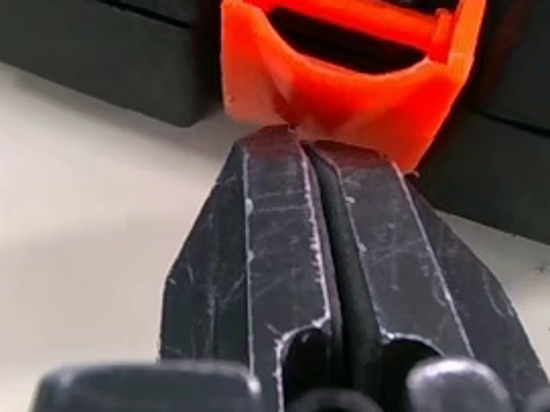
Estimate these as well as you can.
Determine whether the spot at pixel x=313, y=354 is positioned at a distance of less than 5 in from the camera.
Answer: Yes
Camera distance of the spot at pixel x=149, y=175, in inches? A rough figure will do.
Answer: The depth is 5 in.
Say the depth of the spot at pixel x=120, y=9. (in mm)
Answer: The depth is 108 mm.
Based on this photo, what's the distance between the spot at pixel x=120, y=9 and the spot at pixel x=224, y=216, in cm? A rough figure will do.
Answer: Close to 4 cm.
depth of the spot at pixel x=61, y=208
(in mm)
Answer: It's roughly 120 mm from the lens.
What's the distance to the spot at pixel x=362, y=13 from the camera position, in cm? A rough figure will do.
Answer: About 9 cm from the camera.
